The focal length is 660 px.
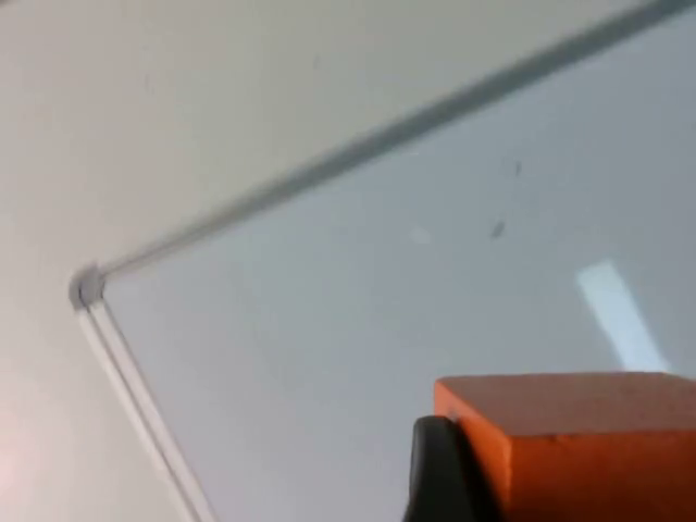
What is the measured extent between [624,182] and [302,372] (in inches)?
8.64

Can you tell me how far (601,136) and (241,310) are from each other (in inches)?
9.36

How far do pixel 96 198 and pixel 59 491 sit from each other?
176 mm

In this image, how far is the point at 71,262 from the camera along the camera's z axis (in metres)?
0.411

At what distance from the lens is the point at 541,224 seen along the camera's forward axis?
15.48 inches

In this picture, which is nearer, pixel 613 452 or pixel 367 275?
pixel 613 452

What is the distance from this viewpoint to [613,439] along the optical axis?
9.2cm

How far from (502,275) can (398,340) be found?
7.2 cm

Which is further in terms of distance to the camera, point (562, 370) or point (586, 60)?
point (586, 60)

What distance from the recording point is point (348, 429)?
38.6cm

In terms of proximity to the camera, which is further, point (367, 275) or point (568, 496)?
point (367, 275)

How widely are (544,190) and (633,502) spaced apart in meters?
0.322

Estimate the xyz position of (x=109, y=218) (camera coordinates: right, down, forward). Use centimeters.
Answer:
(-14.9, -3.4, 41.3)

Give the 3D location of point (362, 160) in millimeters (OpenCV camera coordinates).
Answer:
(7, -68, 405)

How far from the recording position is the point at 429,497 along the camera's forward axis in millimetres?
83

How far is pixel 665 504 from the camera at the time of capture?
0.092 metres

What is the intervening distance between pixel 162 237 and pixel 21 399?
128mm

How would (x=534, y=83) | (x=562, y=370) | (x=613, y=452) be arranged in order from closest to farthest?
(x=613, y=452)
(x=562, y=370)
(x=534, y=83)

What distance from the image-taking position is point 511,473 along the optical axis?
92 mm

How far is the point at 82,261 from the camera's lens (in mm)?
411

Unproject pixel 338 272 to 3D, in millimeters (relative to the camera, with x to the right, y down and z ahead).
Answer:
(-8, 0, 396)

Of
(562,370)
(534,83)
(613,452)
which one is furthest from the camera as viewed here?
(534,83)

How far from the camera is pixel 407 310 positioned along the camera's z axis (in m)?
0.391
